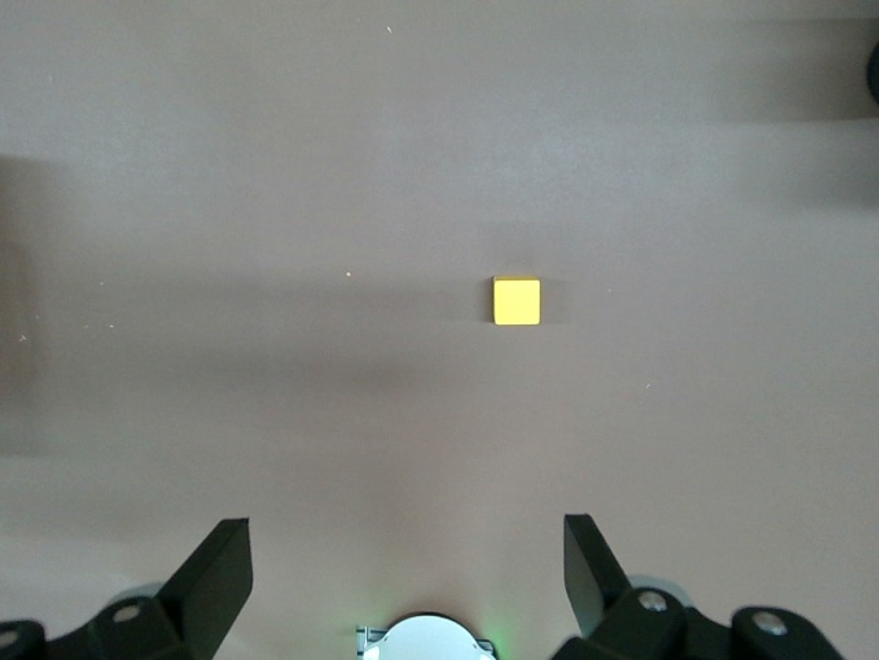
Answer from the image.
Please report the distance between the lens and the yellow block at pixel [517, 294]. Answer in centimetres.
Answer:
about 59.1 centimetres
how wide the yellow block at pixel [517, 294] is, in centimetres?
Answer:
about 4.9 centimetres
